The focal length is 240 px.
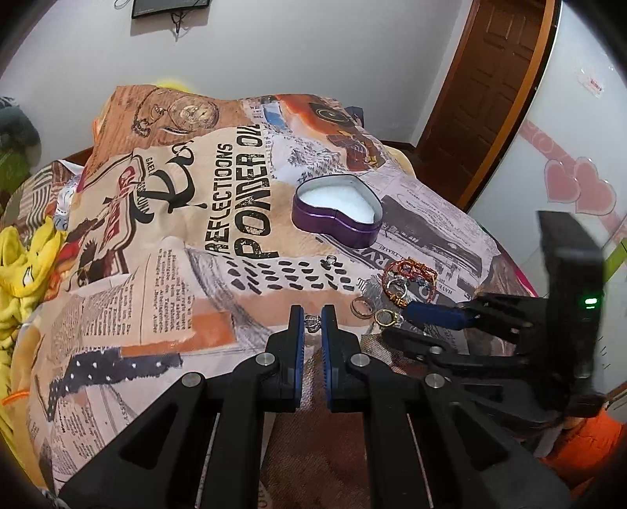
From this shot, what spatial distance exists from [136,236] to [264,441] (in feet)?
0.684

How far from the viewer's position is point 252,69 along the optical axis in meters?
1.048

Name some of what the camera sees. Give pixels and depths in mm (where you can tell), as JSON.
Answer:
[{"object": "small silvery ring", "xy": [311, 322]}, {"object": "bed cover", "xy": [157, 274], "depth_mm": 145}, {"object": "purple heart tin", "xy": [336, 213], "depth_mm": 249}]

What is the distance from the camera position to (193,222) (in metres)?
0.213

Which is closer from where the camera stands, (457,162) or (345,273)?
(345,273)

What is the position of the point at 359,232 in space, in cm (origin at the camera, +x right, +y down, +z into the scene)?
(4.7, -2.1, 24.7)

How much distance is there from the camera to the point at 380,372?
0.235ft

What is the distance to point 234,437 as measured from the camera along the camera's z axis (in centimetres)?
4.3

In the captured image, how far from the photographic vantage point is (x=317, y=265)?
0.234 meters

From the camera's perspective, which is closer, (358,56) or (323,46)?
(323,46)

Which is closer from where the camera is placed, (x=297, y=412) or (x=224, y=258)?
(x=297, y=412)

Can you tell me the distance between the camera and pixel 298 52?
1060 mm

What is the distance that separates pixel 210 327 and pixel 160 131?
461 mm

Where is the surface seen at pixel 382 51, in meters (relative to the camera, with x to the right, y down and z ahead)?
(0.484, -1.424, 1.206)

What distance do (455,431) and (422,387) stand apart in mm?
22

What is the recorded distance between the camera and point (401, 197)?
1.139 ft

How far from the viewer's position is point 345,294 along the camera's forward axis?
0.709ft

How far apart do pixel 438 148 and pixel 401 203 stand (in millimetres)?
1975
